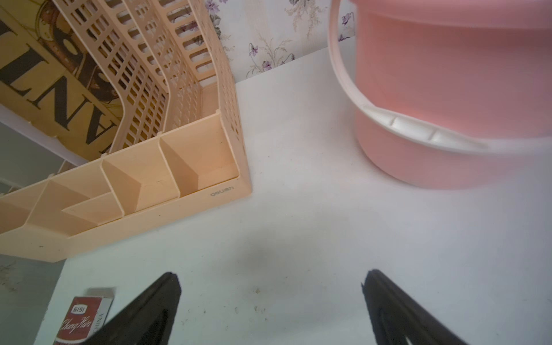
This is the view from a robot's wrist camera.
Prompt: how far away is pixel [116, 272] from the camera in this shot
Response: Approximately 26 cm.

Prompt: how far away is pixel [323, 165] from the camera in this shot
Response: Approximately 27 cm.

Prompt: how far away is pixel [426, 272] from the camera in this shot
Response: Approximately 18 cm.

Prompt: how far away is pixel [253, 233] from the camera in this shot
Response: Approximately 24 cm.

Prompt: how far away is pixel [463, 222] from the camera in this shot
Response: Approximately 19 cm.

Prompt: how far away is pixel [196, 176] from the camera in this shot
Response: Approximately 30 cm.

